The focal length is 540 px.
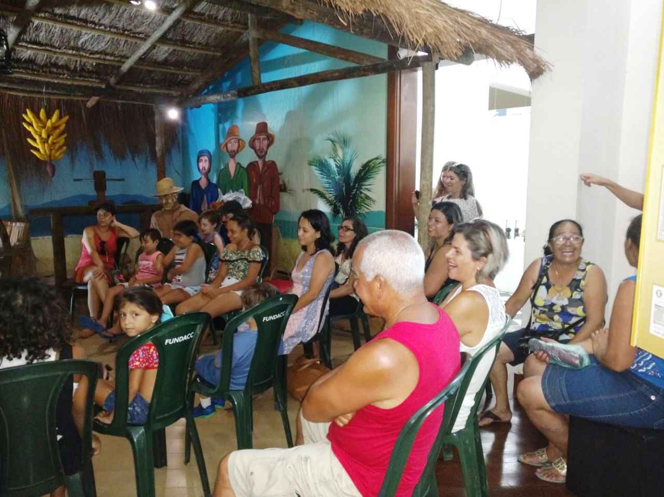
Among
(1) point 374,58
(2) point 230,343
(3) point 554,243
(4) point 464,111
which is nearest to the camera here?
(2) point 230,343

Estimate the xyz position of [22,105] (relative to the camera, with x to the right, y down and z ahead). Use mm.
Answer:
(-4344, -2003, 7617)

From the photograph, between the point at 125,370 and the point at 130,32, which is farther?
the point at 130,32

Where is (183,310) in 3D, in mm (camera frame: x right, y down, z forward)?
(-1147, 482, 4203)

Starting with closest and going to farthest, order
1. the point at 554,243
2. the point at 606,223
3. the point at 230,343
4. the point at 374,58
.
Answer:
the point at 230,343
the point at 554,243
the point at 606,223
the point at 374,58

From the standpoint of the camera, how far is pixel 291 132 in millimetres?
7500

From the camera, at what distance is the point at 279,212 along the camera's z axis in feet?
25.7

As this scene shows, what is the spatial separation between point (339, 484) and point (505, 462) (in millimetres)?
1513

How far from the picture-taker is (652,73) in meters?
3.53

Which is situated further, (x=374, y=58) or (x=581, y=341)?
(x=374, y=58)

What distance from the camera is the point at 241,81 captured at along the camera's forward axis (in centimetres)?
829

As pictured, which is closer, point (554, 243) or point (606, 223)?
point (554, 243)

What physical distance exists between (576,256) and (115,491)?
8.45ft

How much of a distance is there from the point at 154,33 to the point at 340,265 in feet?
12.8

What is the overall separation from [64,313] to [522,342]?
2.26 meters

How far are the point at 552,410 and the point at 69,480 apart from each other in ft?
6.63

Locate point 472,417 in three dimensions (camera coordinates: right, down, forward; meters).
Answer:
(0.55, 0.67, 2.13)

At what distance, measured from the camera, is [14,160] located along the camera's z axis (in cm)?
774

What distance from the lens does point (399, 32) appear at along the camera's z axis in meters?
3.61

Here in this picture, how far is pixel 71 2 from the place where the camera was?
569cm

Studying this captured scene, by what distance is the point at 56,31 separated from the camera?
6.31 meters

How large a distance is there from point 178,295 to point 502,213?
175 inches

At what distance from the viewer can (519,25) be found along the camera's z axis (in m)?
5.21
